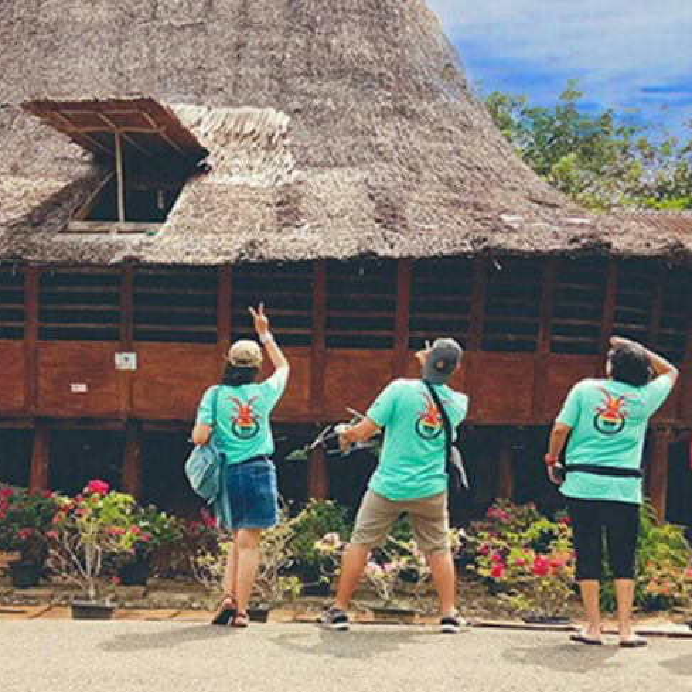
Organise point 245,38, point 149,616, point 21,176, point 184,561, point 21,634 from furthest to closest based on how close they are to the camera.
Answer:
point 245,38 > point 21,176 > point 184,561 > point 149,616 > point 21,634

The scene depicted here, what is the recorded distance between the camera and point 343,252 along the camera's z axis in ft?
35.4

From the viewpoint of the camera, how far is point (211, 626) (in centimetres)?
655

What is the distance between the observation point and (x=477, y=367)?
1189 cm

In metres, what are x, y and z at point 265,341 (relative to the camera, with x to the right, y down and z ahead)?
(-0.53, -0.03, 6.86)

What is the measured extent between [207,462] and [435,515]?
1.46 metres

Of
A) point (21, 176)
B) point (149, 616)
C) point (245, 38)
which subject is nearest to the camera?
point (149, 616)

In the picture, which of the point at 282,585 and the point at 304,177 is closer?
the point at 282,585

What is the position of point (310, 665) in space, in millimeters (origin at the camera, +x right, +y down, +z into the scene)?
(-184, 1665, 5398)

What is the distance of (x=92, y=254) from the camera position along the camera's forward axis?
1108cm

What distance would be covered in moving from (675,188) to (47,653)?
26899mm

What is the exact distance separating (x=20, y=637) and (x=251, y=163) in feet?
27.2

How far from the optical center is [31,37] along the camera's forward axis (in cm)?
1582

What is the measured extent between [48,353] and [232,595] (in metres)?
6.19

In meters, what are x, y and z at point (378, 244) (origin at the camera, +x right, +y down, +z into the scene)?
(0.34, -1.05, 10.89)

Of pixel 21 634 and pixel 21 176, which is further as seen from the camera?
pixel 21 176

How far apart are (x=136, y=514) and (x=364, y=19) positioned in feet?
28.7

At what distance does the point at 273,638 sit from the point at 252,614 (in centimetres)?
199

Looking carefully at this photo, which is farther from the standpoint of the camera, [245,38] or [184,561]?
[245,38]

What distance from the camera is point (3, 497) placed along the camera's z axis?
11273 millimetres

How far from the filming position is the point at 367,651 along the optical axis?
5804mm

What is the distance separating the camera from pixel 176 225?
11.6m

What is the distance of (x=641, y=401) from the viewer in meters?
6.31
